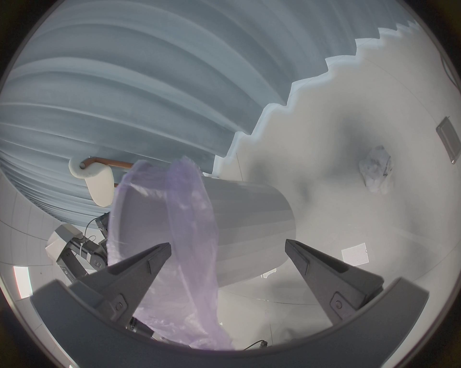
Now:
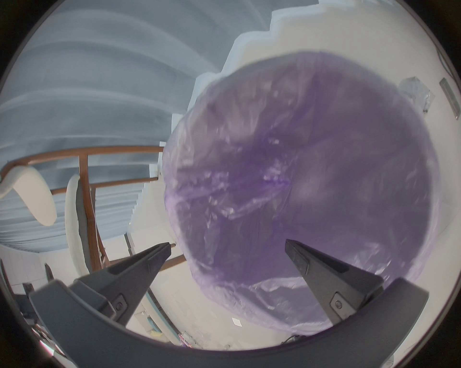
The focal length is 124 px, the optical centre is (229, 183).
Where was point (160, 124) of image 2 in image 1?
[206, 160]
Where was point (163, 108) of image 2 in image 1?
[210, 151]
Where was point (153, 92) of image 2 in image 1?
[205, 142]
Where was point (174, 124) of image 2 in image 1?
[215, 162]
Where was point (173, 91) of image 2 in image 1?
[218, 142]
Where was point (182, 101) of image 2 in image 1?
[223, 149]
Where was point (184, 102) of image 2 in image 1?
[224, 150]
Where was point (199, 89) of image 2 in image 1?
[236, 140]
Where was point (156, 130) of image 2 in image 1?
[203, 164]
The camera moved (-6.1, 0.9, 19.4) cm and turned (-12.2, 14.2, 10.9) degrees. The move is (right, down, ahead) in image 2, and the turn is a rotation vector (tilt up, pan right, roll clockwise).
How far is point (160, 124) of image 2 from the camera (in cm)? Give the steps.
Same point in image 1: (206, 160)
Lens distortion: too large to triangulate
Depth ≈ 47.2 cm
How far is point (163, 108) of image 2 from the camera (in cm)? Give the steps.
Same point in image 1: (210, 151)
Lens distortion: too large to triangulate
Depth ≈ 37.9 cm
